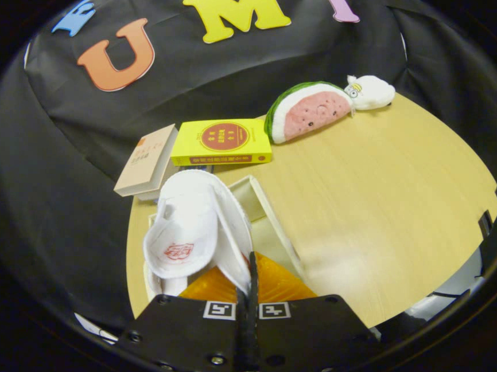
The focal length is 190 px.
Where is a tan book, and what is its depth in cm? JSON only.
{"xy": [147, 171], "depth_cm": 44.7}
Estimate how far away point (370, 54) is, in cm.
60.8
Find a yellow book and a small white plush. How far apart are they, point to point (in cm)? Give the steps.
Yellow book: pixel (226, 141), depth ≈ 49.7 cm
Small white plush: pixel (369, 90), depth ≈ 46.6 cm
Difference in the image plane ≈ 50.7 cm
Depth difference = 49.7 − 46.6 = 3.1 cm
Straight-line distance = √(difference in the image plane² + depth difference²) = √(50.7² + 3.1²) = 50.8 cm
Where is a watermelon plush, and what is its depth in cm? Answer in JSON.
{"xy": [313, 104], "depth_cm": 46.1}
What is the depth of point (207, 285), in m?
0.090
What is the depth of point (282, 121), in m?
0.482
